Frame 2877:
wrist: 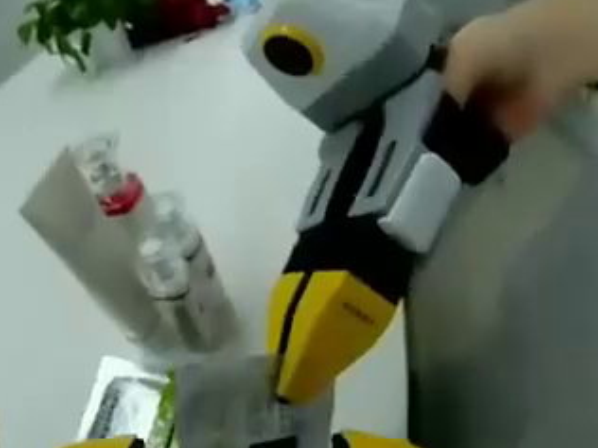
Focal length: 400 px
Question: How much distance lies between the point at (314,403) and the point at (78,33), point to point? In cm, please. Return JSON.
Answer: {"result_cm": 104.2}

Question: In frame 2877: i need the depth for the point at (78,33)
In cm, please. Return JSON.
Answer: {"result_cm": 82.7}

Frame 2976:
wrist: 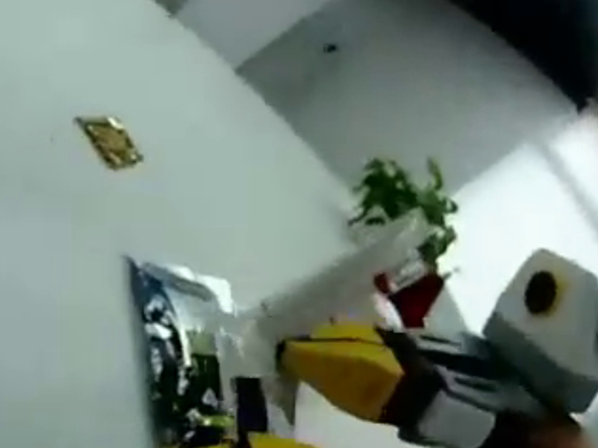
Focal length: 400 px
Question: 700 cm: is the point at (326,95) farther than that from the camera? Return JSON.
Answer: {"result": false}

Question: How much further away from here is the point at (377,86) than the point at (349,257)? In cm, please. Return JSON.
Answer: {"result_cm": 280.5}

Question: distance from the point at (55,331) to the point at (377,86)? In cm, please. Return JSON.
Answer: {"result_cm": 327.2}

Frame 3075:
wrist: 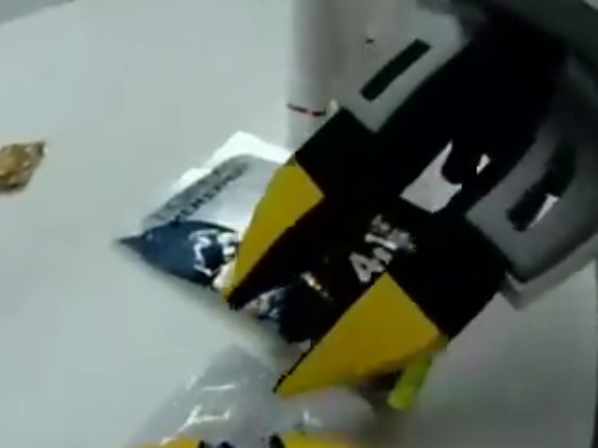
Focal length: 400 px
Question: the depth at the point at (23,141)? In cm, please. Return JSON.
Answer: {"result_cm": 25.7}

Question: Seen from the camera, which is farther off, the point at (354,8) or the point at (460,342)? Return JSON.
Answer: {"result": "point at (354,8)"}

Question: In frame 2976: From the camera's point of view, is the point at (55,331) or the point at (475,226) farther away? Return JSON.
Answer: {"result": "point at (475,226)"}

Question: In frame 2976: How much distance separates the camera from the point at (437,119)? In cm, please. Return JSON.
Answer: {"result_cm": 282.6}

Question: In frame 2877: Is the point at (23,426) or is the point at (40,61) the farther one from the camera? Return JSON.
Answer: {"result": "point at (40,61)"}

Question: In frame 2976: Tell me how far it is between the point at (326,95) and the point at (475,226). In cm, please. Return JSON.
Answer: {"result_cm": 163.4}

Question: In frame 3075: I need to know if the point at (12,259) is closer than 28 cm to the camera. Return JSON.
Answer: {"result": true}

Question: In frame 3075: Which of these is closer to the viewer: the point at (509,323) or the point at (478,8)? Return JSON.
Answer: {"result": "point at (478,8)"}

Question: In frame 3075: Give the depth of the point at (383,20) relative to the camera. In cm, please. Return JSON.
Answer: {"result_cm": 19.1}

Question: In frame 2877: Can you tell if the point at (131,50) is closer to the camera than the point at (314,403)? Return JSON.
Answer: {"result": false}

